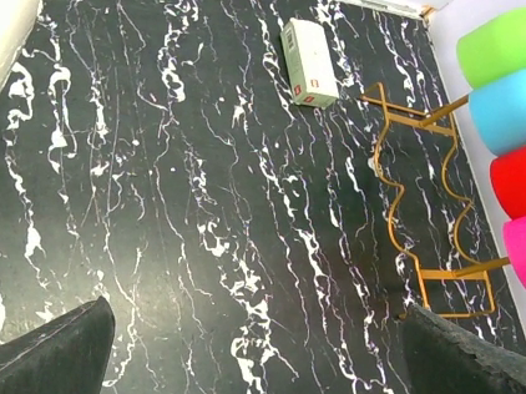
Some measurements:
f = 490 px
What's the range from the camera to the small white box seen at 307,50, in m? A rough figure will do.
Estimated at 0.66 m.
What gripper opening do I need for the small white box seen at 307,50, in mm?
My estimate is 59 mm.
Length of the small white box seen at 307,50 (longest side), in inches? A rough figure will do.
That's around 5 in.
